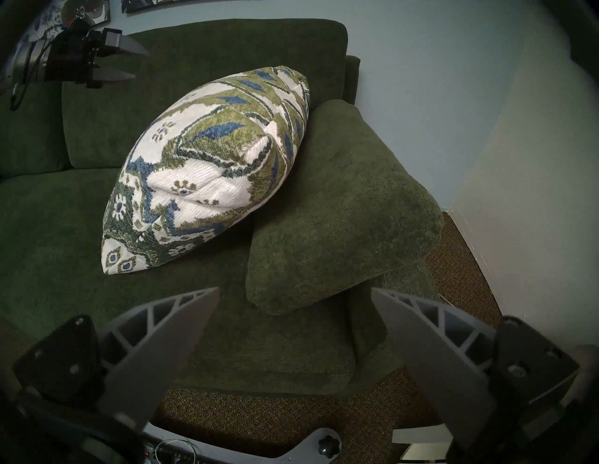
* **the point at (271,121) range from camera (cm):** 26.1
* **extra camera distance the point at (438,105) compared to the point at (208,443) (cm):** 37.6
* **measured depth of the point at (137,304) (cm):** 38.4
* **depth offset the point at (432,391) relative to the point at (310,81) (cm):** -53.6
